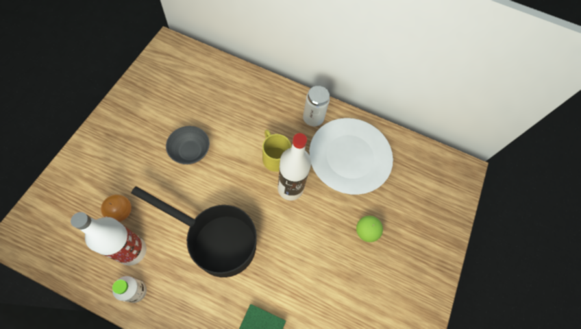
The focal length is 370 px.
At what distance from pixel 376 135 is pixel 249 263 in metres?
0.54

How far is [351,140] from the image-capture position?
44.83 inches

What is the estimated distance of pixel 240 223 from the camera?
1.01 m

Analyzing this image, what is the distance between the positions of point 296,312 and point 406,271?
1.035ft

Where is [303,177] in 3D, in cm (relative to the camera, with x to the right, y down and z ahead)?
(3.1, 3.1, 90.4)

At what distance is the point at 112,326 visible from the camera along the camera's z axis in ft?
5.31

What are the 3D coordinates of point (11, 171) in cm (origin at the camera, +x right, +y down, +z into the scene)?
(-144.9, 3.4, 190.9)

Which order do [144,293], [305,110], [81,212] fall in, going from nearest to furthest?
[81,212] → [144,293] → [305,110]

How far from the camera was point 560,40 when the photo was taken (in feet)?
2.52

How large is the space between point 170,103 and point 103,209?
0.39m

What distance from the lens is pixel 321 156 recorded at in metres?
1.10

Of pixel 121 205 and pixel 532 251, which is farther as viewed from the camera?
pixel 532 251

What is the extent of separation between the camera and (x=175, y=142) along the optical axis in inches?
42.61

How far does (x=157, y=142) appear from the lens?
1.10 meters

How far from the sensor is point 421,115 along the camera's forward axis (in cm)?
114.9

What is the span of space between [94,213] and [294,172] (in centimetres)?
56.8

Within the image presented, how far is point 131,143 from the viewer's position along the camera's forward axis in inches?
42.92

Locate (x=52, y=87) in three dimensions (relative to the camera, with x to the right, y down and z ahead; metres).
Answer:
(-1.377, -0.446, 2.128)

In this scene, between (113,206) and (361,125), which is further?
(361,125)

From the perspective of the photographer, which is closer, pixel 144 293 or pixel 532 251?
pixel 144 293

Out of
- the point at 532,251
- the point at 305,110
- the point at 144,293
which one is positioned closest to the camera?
the point at 144,293

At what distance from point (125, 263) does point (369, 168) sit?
71.5cm

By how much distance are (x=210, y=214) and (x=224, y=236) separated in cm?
7.8
